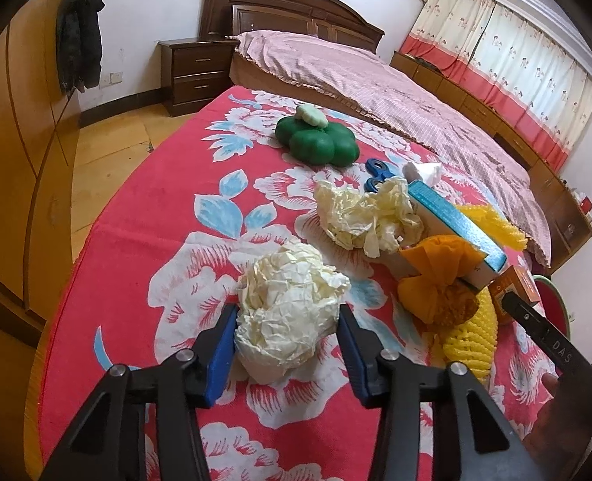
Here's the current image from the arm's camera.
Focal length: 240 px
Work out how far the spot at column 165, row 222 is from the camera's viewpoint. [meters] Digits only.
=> 0.154
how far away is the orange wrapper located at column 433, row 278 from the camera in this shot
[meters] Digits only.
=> 0.135
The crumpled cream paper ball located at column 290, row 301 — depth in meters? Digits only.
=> 0.094
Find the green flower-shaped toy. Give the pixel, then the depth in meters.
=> column 317, row 142, 0.223 meters
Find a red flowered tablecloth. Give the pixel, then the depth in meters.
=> column 136, row 242, 0.139 meters
